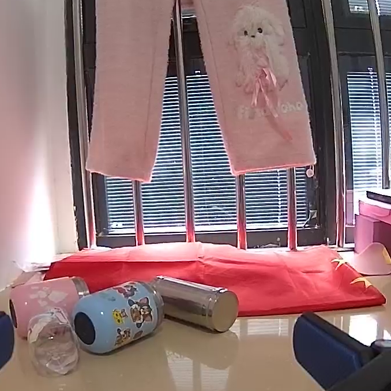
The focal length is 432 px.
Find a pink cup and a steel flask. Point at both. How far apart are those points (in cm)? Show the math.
Pink cup: pixel (41, 299), depth ≈ 60.8 cm
Steel flask: pixel (197, 303), depth ≈ 61.8 cm
Gap across the image ≈ 22.8 cm
Depth gap = 61.8 - 60.8 = 1.0 cm
Total distance = √(gap across the image² + depth gap²) = √(22.8² + 1.0²) = 22.8 cm
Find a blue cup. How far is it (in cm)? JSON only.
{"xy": [116, 317], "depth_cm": 54.5}
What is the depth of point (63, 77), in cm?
116.3
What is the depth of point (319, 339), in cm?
11.2
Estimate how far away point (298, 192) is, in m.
1.108
